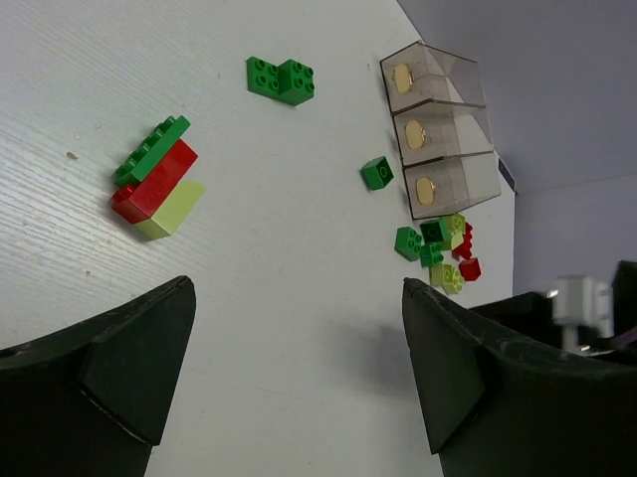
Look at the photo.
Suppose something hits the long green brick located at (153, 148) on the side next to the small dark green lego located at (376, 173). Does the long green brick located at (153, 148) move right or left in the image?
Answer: Left.
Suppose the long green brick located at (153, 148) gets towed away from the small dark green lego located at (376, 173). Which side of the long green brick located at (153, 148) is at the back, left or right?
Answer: Right.
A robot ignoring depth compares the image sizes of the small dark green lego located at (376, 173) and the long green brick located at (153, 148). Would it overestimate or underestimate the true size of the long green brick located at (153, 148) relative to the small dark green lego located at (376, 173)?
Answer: Overestimate.
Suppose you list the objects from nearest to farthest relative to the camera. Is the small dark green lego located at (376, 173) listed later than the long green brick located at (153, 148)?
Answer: Yes.
